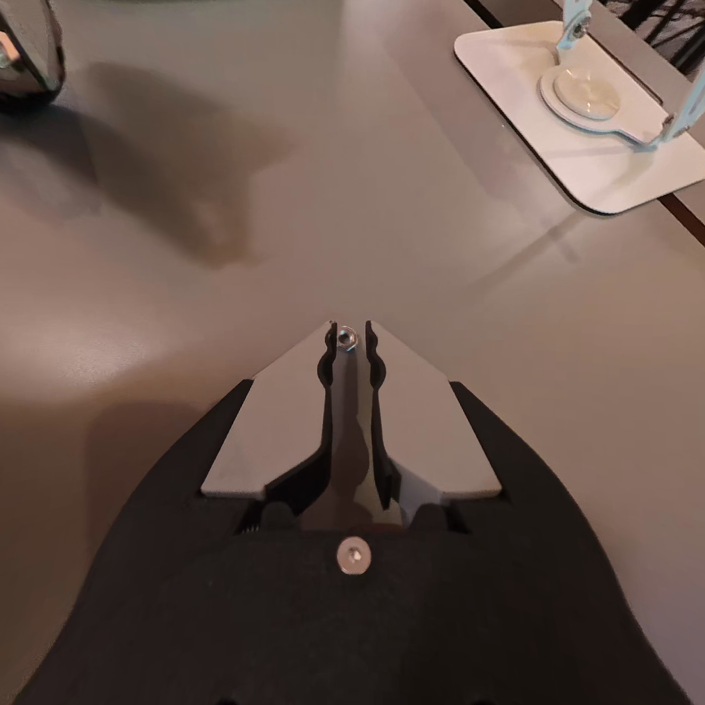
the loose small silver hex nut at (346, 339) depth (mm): 174
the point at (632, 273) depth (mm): 218
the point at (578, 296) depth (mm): 206
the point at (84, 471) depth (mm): 137
